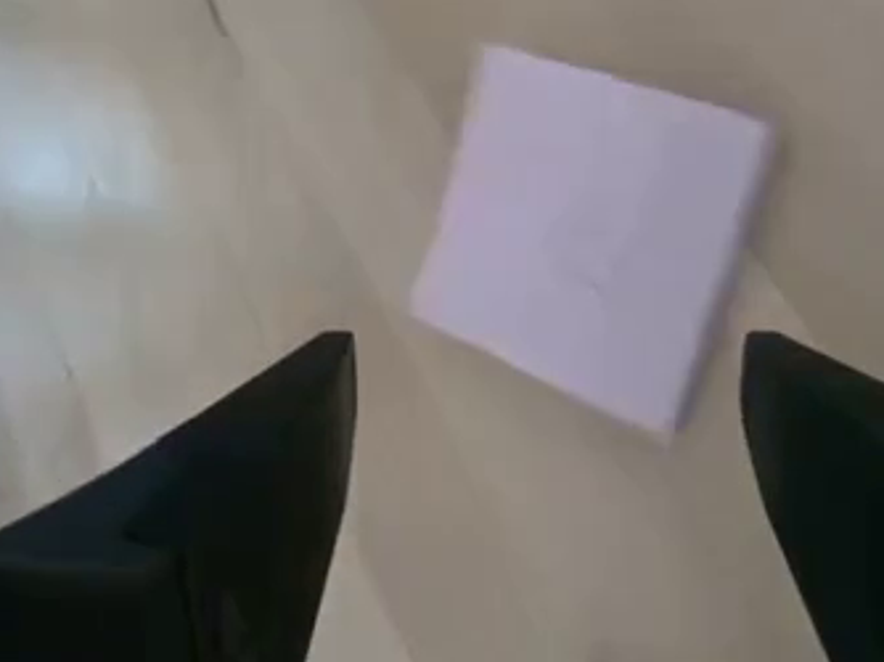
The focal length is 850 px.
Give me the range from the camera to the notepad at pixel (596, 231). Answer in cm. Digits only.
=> 20.4
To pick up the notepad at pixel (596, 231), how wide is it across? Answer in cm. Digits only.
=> 7.8
